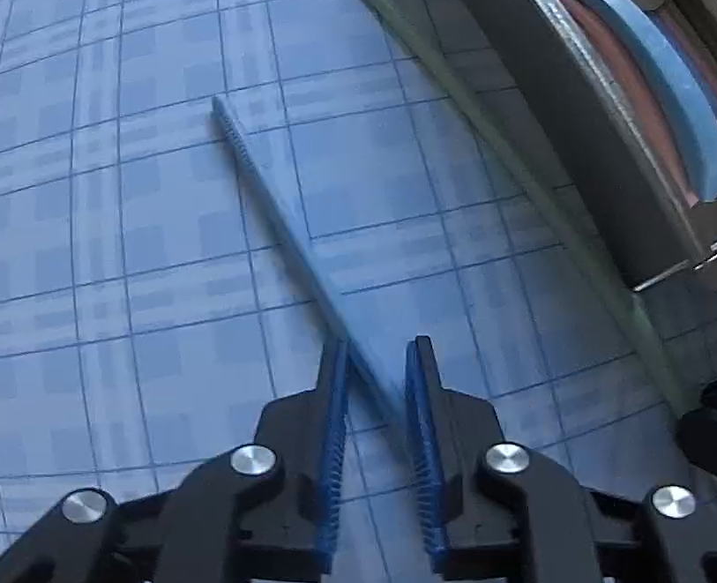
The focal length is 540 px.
Along the viewing direction, how far away is the surface at (586, 319) (inches)? Answer in JSON. -> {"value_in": 5.3}
At what distance from the camera does the surface at (111, 190) appear (inches)? Answer in JSON. -> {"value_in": 5.6}
What's the distance from my viewpoint to the surface at (385, 252) (inches)? Answer in JSON. -> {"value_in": 5.5}
Could you work out the distance between the surface at (506, 214) and the surface at (586, 319) (inches)? Answer in JSON. -> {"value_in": 1.4}
What's the distance to the surface at (272, 203) from the camera position (inches)? Answer in JSON. -> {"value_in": 5.5}
